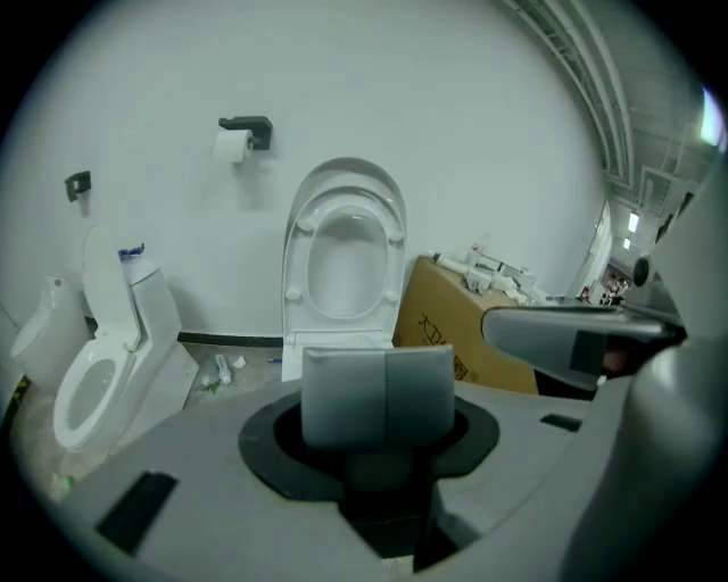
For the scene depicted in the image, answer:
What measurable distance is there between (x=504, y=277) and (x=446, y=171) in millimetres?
593

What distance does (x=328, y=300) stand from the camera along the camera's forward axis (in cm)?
55.4

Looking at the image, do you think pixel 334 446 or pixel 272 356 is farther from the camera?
pixel 272 356

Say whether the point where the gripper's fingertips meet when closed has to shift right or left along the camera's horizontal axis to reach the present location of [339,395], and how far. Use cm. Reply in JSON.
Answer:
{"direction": "left", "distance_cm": 1.8}

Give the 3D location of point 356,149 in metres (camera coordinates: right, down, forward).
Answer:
(-0.037, -0.551, 0.564)

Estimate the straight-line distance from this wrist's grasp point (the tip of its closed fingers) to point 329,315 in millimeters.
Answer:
423

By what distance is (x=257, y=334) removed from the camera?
0.91m

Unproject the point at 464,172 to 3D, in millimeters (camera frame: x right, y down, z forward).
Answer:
(480, -573, 673)

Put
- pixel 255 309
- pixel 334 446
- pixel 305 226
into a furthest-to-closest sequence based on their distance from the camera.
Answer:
1. pixel 255 309
2. pixel 305 226
3. pixel 334 446

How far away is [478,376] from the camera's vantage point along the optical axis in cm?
47.7

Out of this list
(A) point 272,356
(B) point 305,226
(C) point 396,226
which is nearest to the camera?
(B) point 305,226

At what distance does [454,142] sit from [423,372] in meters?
0.96

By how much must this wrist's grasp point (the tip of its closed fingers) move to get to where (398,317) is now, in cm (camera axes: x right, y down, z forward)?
(19.2, 11.9, 92.3)

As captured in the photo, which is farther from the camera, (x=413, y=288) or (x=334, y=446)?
(x=413, y=288)

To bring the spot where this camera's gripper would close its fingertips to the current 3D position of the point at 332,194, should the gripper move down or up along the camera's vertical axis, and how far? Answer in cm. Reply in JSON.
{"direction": "up", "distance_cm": 29.4}

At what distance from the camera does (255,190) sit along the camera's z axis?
55.3 centimetres

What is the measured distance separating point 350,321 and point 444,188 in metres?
0.73

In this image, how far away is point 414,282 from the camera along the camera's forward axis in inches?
34.96

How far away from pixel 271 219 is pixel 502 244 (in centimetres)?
135.2

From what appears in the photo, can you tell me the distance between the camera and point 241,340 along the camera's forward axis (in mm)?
898

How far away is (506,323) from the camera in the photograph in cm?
8.5

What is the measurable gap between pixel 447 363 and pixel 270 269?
2.745 ft

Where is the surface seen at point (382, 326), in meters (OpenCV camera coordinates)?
(0.061, 0.136, 0.616)

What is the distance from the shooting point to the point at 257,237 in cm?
64.9

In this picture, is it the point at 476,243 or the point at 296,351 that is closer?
the point at 296,351

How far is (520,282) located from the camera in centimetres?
84.4

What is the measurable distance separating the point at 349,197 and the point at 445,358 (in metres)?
0.44
